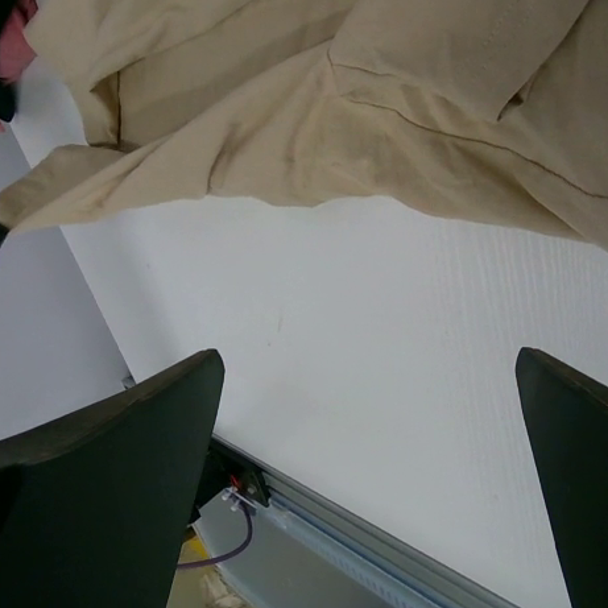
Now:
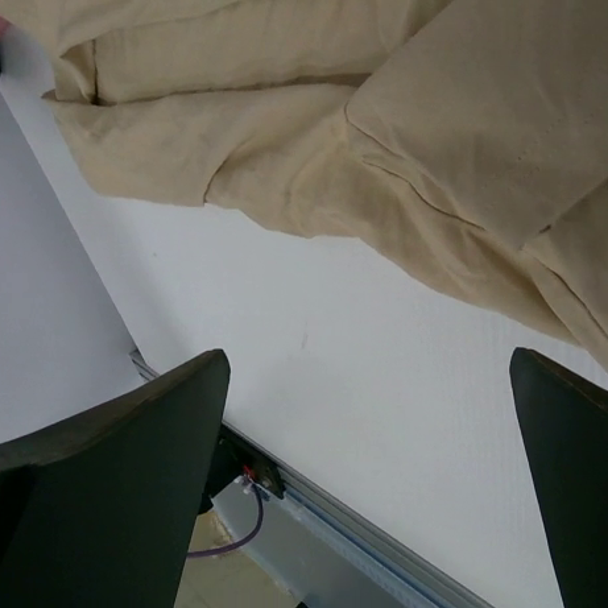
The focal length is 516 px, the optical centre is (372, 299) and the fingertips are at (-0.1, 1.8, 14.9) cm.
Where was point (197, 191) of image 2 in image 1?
[199, 183]
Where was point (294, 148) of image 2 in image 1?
[285, 112]
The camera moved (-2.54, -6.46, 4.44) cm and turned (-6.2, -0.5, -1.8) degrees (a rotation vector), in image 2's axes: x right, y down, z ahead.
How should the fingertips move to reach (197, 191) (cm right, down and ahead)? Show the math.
Match in image 1: (199, 183)
Lens distortion: small
Without the rotation = (199, 183) rotated by (6.2, 0.5, 1.8) degrees = (203, 118)
Parallax in y = 118 - 191 = -73 px
Pixels from centre = 118 - 299 = -181 px
Depth = (focal length * move down - pixels from centre * move ahead) / parallax = (516 * (-6.46) - (-181) * 4.44) / (-73) = (-3333.36 - (-803.64)) / (-73) = -2529.72 / (-73) = 34.7 cm
Right of the camera = (x - centre x) * depth / focal length = (197 - 372) * 34.7 / 516 = -11.8 cm
Down from the camera = (y - centre y) * depth / focal length = (191 - 299) * 34.7 / 516 = -7.3 cm
Offset = (right, down, depth) - fingertips = (-11.8, -7.3, 34.7) - (-0.1, 1.8, 14.9) = (-11.7, -9.1, 19.8) cm
Is that point where the fingertips would close? no
